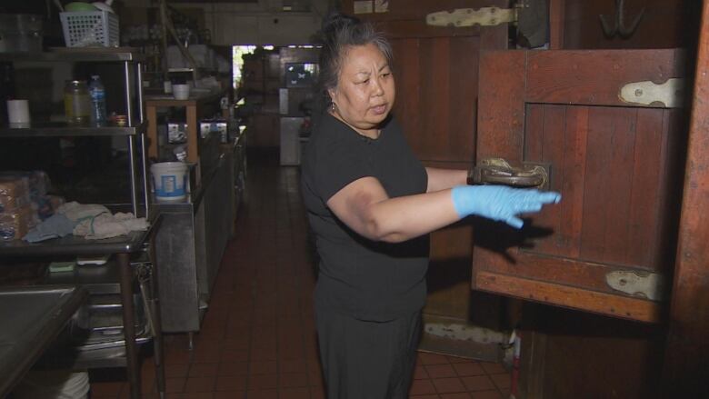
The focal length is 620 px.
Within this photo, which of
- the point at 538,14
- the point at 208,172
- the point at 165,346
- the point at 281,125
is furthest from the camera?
the point at 281,125

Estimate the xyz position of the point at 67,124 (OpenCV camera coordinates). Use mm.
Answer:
(-1307, -344, 2814)

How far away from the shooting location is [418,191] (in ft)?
6.39

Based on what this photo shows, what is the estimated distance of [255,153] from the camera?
1173 centimetres

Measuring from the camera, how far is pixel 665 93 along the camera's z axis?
1.46 m

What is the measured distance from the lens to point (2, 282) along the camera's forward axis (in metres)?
2.73

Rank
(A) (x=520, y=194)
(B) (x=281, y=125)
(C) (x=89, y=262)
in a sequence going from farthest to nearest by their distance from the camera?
(B) (x=281, y=125), (C) (x=89, y=262), (A) (x=520, y=194)

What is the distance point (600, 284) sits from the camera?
5.33 feet

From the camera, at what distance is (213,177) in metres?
4.49

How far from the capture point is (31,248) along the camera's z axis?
254 centimetres

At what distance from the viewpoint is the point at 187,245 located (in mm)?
3404

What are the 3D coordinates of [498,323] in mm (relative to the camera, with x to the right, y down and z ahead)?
(790, 678, 3387)

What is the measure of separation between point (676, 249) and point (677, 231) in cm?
9

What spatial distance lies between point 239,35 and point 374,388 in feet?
34.5

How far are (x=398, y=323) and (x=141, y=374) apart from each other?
6.51 feet

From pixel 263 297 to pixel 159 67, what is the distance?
144 inches

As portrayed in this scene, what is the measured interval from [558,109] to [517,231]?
353mm

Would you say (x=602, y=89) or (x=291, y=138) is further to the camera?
(x=291, y=138)

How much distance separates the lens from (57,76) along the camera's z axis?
14.7 ft

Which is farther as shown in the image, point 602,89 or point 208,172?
point 208,172

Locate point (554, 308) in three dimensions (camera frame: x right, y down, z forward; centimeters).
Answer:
(82, 45, 254)

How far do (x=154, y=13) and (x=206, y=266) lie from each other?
654cm

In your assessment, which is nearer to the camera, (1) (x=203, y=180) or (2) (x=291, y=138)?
(1) (x=203, y=180)
